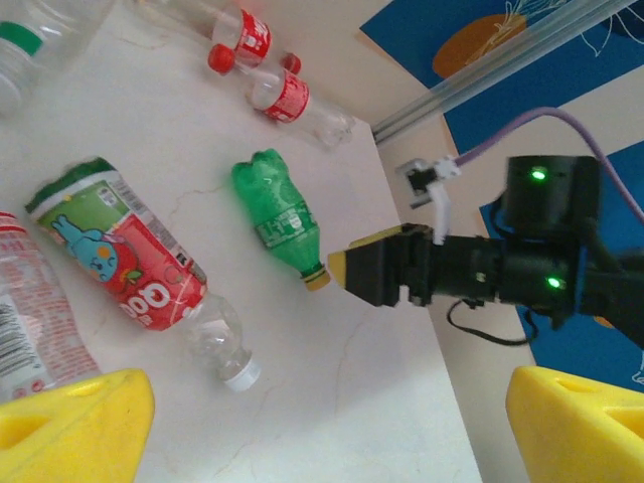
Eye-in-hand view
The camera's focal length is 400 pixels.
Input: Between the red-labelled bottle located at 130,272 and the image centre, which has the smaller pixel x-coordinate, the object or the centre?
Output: The object
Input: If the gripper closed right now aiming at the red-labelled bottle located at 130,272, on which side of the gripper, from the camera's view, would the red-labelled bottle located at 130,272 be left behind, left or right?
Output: Left
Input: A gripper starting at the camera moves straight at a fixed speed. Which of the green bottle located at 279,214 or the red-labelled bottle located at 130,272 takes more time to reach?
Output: The green bottle
